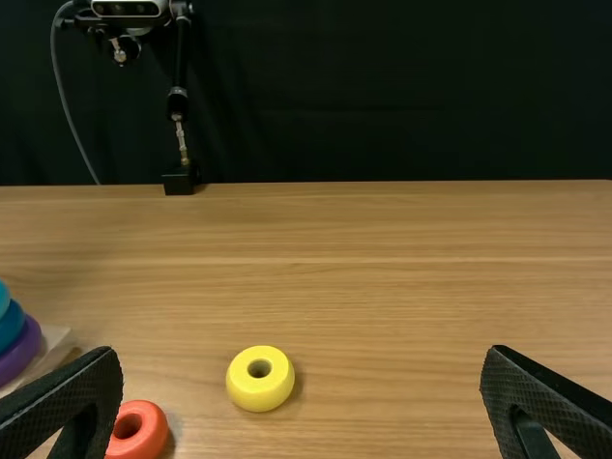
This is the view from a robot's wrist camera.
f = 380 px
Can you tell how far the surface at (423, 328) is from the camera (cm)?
32.8
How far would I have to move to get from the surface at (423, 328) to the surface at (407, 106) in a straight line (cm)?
46.5
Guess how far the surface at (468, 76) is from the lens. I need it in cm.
64.0
